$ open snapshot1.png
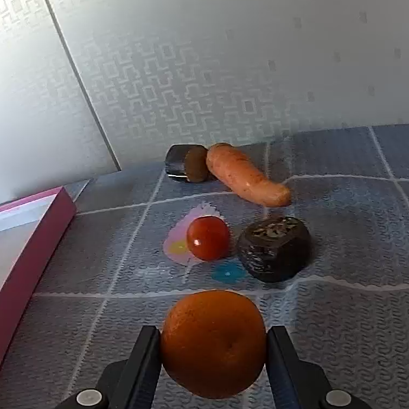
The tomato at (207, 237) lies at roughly 20.6 centimeters from the camera.
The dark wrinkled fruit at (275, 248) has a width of 4.2 centimeters.
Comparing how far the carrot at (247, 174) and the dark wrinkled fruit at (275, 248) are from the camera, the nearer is the dark wrinkled fruit.
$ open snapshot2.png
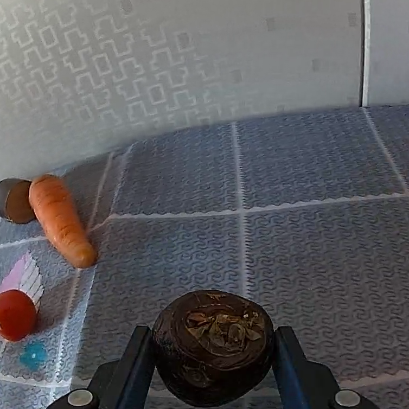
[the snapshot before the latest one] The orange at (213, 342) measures 3.6 centimeters across.
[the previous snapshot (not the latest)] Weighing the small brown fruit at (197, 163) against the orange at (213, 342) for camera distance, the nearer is the orange.
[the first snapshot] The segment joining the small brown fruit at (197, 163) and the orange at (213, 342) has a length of 20.0 centimeters.
